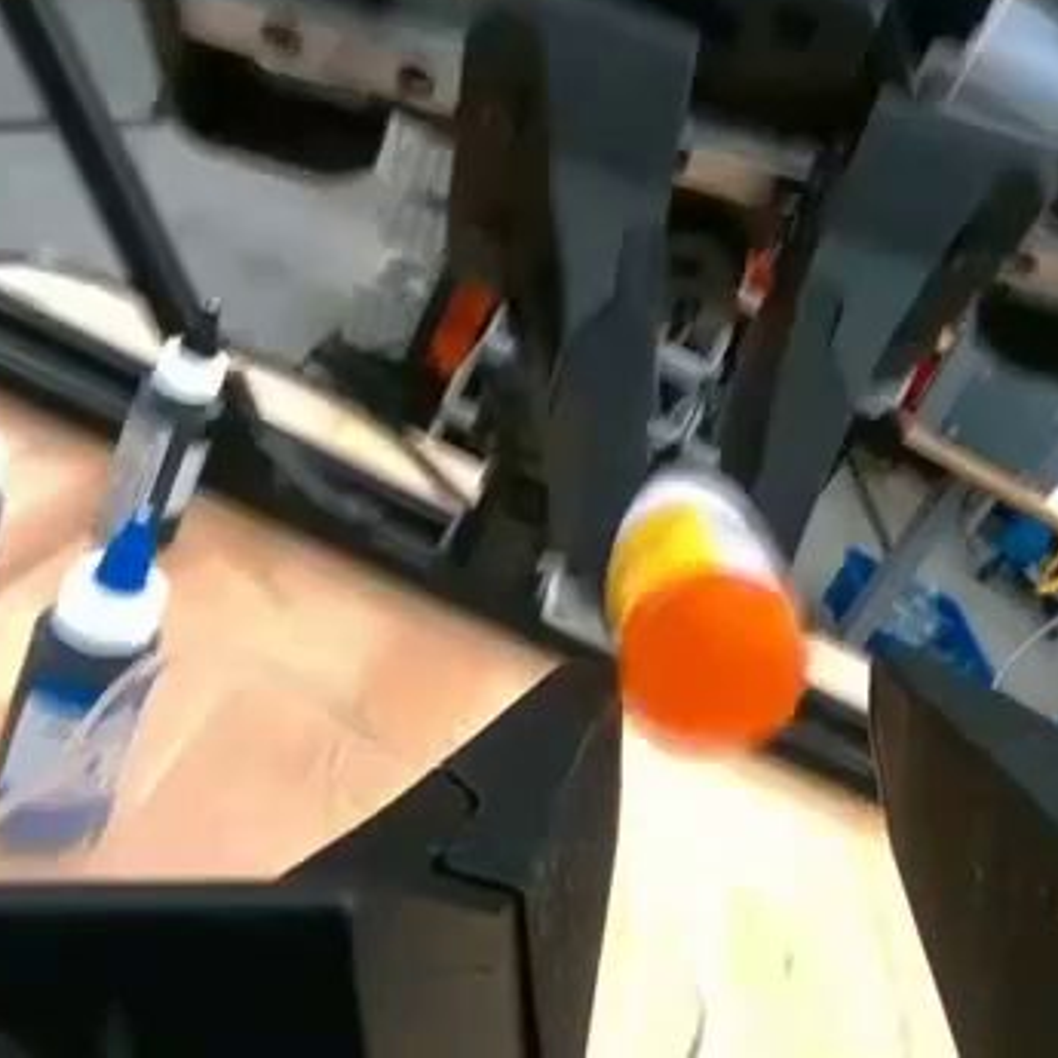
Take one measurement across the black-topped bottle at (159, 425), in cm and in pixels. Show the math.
True size ≈ 3.5 cm
Endpoints: (126, 414), (207, 441)
Size in the image = √((207 − 126)² + (441 − 414)²) = 85 px
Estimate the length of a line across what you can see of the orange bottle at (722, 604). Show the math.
True size ≈ 1.7 cm
Endpoints: (612, 625), (790, 592)
Size in the image = √((790 − 612)² + (625 − 592)²) = 181 px
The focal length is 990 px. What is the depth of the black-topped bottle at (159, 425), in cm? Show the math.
Distance from the camera = focal length × true size ÷ size in the image = 990 × 3.5 ÷ 85 = 40.8 cm
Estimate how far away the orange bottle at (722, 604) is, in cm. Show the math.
Distance from the camera = focal length × true size ÷ size in the image = 990 × 1.7 ÷ 181 = 9.3 cm
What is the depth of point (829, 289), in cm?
13.8
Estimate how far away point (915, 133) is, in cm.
13.8
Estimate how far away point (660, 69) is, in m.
0.133
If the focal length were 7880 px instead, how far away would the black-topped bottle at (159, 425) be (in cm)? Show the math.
Distance from the camera = focal length × true size ÷ size in the image = 7880 × 3.5 ÷ 85 = 324.5 cm
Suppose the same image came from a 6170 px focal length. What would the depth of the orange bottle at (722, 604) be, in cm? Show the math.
Distance from the camera = focal length × true size ÷ size in the image = 6170 × 1.7 ÷ 181 = 58.0 cm
